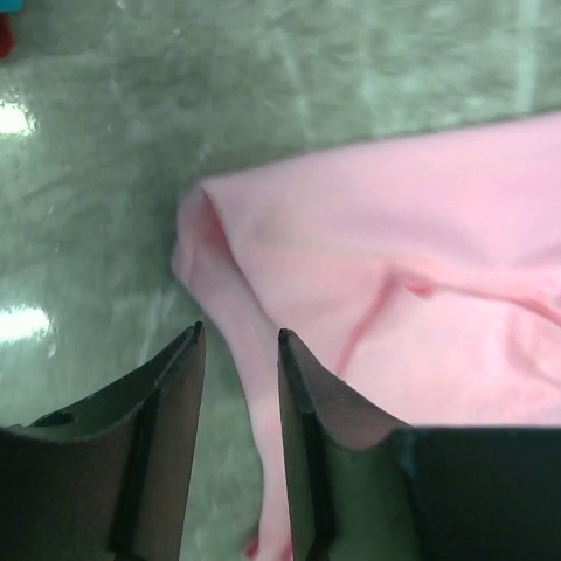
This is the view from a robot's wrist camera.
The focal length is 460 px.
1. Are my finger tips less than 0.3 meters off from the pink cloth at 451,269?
yes
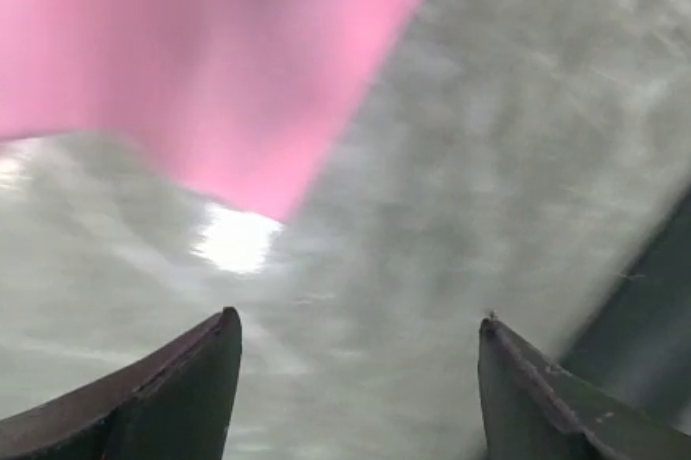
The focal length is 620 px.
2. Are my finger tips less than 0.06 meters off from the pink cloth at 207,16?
no
